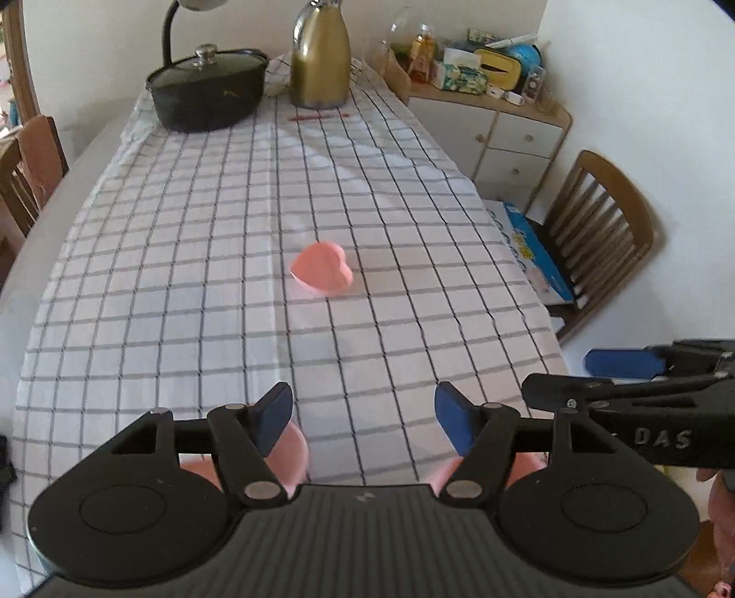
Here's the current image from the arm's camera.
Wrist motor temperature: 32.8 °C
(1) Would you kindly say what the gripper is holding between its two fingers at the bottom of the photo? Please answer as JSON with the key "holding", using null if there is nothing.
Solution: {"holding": null}
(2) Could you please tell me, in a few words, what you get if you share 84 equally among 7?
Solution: 12 each
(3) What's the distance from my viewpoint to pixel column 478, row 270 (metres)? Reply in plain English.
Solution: Relative to the camera, pixel column 478, row 270 sits at a depth of 0.446 m.
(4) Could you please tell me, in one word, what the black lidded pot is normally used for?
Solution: Cooking
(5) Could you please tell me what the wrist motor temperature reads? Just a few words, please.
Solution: 32.8 °C
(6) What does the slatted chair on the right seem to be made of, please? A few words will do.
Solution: Brown wood
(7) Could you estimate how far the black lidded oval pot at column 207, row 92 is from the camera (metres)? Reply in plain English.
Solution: The scene depth at the black lidded oval pot at column 207, row 92 is 0.504 m.
